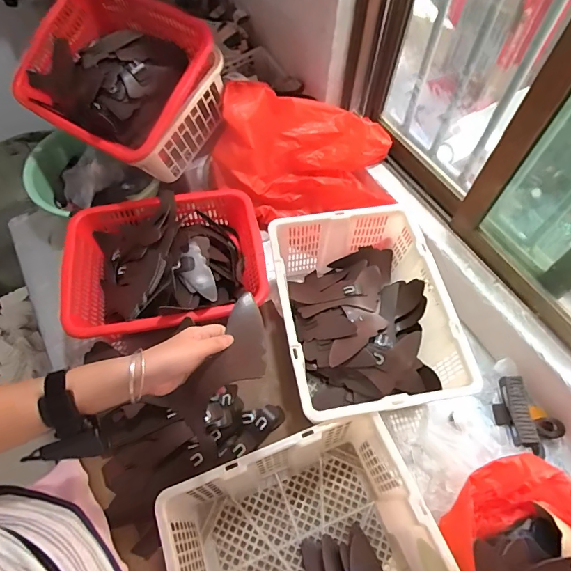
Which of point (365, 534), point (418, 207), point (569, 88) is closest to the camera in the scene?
point (569, 88)

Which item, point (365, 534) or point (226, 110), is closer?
point (365, 534)

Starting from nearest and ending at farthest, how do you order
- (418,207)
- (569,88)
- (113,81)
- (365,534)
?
(569,88) → (365,534) → (113,81) → (418,207)

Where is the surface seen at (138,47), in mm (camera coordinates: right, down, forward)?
(-291, -473, 802)

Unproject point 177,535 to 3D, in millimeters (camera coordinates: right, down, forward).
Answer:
(-153, 352, 570)

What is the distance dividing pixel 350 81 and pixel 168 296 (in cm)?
66.7

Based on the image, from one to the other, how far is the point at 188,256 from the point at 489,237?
0.599m

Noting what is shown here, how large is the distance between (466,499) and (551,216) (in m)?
0.542

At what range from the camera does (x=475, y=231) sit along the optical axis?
2.668 feet

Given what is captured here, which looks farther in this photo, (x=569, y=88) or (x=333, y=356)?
(x=333, y=356)

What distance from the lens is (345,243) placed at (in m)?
0.876

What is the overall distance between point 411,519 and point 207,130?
84.0 centimetres

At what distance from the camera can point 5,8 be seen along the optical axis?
1393 millimetres

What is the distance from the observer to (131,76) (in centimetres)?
80.7

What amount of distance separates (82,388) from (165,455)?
33.9 cm

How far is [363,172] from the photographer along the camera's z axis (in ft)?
3.158

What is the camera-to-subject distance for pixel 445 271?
33.57 inches

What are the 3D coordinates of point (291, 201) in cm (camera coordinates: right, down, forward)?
(1.4, -19.9, 96.0)

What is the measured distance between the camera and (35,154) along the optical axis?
98.2 centimetres

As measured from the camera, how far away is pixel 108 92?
0.798 metres

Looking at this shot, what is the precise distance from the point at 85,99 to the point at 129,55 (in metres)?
0.131

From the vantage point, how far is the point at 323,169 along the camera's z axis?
0.952m
